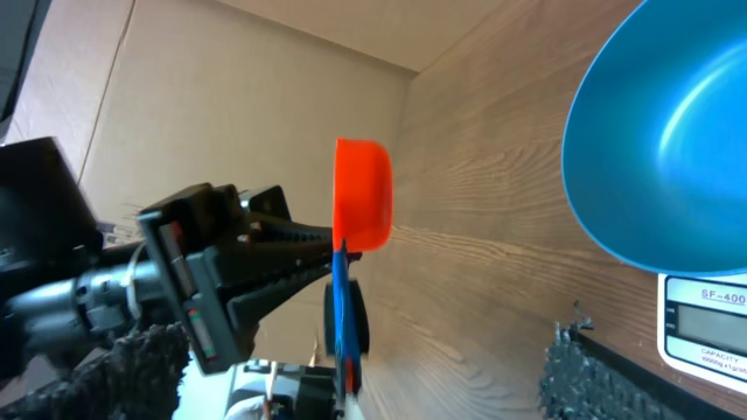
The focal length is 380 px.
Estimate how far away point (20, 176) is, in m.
0.187
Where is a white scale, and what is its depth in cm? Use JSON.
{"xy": [702, 336], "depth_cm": 24.0}
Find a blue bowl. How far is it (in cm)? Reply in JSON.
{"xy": [655, 140], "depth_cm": 26.3}
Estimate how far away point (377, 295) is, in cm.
88.1
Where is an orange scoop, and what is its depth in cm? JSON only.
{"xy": [362, 205], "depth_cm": 18.6}
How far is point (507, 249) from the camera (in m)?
0.470
